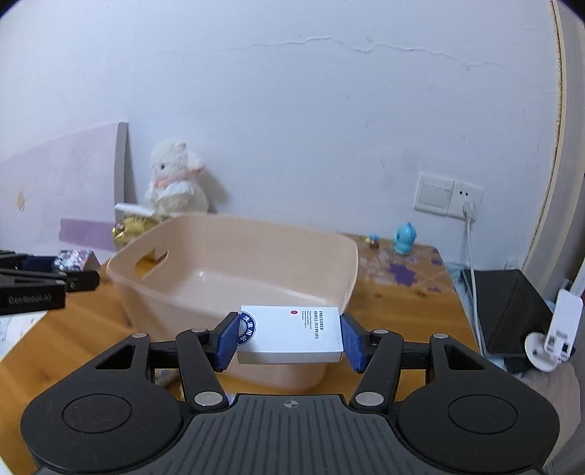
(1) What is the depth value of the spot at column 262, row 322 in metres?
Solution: 0.132
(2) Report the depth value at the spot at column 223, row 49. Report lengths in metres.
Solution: 0.489
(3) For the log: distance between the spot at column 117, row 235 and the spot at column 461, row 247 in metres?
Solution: 0.833
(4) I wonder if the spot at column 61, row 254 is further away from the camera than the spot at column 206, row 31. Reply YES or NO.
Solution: NO
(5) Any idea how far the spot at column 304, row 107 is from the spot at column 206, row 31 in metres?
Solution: 0.325
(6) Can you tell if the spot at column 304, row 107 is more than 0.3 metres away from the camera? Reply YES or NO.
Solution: YES
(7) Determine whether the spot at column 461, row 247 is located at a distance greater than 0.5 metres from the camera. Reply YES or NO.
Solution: YES
